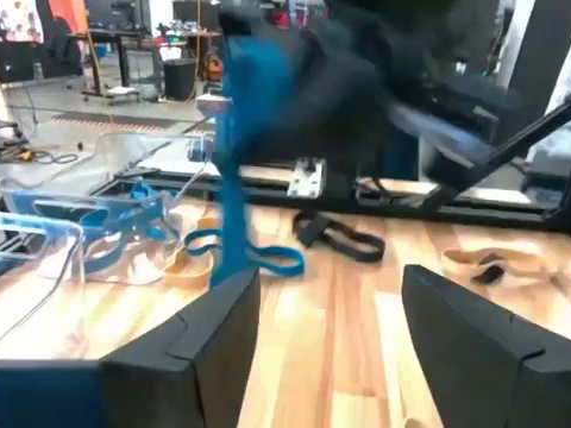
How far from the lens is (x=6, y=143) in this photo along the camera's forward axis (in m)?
3.48

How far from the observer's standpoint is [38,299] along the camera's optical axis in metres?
0.39

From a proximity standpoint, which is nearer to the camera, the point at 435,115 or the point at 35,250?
the point at 435,115

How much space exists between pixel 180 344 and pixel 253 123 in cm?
12.7

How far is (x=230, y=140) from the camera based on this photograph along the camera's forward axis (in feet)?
0.57

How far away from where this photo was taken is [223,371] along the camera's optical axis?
2.80 inches

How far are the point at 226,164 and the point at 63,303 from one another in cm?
30.7

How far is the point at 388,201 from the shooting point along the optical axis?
610mm

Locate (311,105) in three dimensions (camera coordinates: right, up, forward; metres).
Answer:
(0.012, 0.050, 0.176)

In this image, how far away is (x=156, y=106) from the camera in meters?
5.20

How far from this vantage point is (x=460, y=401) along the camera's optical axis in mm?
75

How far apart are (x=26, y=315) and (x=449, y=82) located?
40.5cm

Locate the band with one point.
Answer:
[234, 178]

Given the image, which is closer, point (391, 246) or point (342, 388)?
point (342, 388)

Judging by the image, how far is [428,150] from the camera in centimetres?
19.5

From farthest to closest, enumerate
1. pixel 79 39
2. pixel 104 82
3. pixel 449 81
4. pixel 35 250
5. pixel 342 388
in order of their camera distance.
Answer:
pixel 104 82 → pixel 79 39 → pixel 35 250 → pixel 342 388 → pixel 449 81

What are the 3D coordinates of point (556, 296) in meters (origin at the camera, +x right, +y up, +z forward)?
(0.312, -0.095, 0.427)

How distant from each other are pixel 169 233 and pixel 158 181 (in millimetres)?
191
